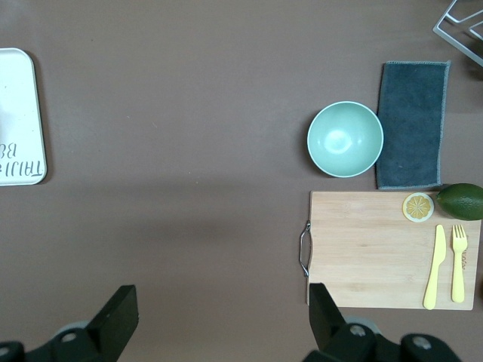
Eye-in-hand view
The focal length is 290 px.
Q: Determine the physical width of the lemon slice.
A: about 6 cm
